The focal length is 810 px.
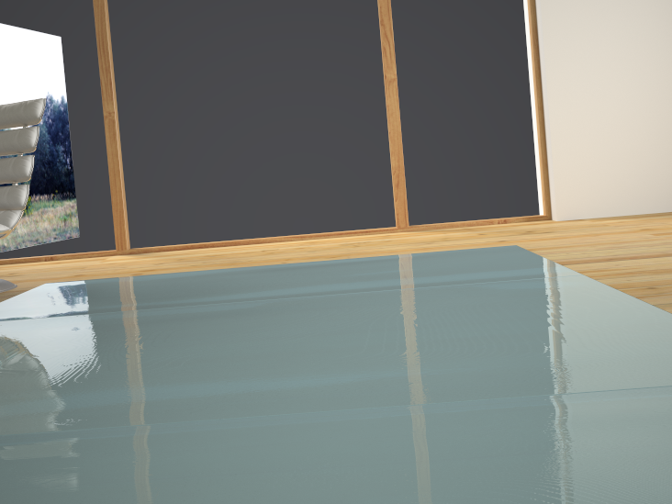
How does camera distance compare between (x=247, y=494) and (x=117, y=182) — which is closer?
(x=247, y=494)

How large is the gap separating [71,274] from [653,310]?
3.17 metres

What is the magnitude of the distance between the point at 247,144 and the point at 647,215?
2.59 meters

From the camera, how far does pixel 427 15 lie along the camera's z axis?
17.3 feet

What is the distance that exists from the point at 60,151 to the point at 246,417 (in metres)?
4.19

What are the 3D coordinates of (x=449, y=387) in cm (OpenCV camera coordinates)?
(24, 28, 175)

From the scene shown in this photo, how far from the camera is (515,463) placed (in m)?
1.31

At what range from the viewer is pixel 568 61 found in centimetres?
517

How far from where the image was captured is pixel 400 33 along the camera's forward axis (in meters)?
5.28

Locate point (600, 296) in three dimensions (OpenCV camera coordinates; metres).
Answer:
(0.84, 0.14, 2.63)

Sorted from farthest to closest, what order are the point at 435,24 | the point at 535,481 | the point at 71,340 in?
the point at 435,24, the point at 71,340, the point at 535,481

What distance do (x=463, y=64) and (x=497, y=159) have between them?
0.66 m

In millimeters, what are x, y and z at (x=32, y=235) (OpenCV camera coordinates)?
(-2045, -110, 5415)

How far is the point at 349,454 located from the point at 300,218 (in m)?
4.06

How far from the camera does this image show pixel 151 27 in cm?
527

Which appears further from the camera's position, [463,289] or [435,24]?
[435,24]

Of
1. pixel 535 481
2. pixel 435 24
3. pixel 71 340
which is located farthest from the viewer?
pixel 435 24

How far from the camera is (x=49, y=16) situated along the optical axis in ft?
17.2

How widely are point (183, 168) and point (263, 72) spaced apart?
32.8 inches

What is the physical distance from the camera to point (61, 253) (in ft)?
17.8

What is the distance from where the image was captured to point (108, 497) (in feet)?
4.24

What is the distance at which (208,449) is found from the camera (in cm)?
148

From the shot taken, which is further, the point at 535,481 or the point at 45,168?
the point at 45,168
